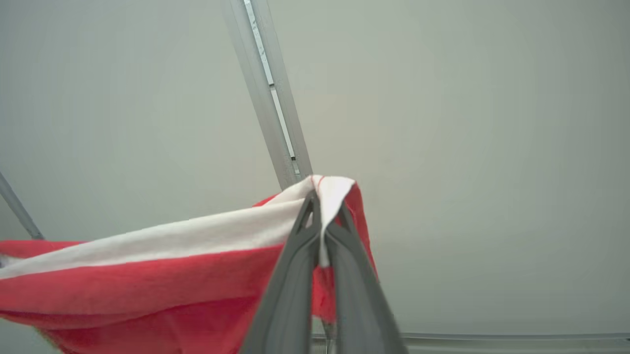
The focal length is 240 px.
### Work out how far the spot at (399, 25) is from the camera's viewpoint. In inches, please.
14.1 in

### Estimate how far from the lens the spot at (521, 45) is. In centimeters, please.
33.3 cm

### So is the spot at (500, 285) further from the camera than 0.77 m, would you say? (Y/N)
N

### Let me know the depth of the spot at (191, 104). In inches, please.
18.9 in

